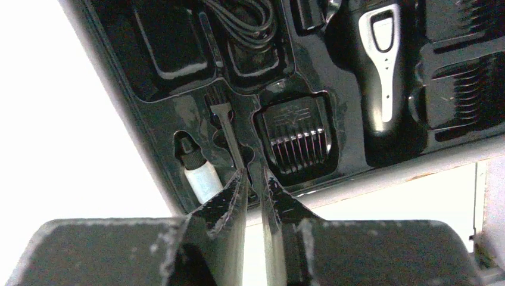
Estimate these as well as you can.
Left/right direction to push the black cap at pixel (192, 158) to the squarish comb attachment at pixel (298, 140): right.
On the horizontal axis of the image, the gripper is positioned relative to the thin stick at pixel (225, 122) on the right.
